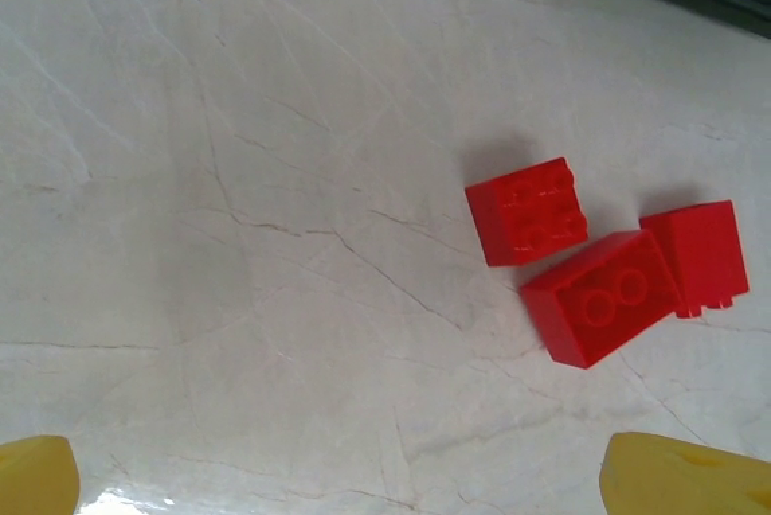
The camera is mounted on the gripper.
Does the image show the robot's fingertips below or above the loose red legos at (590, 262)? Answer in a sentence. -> In the image, the robot's fingertips are below the loose red legos at (590, 262).
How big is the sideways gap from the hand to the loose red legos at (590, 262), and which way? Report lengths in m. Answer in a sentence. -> To line the gripper up with the loose red legos at (590, 262), it needs to move 0.090 meters to the right.
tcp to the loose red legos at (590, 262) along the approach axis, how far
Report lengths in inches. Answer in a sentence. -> Projected onto the approach axis, the distance from the fingertips to the loose red legos at (590, 262) comes to 3.9 inches.
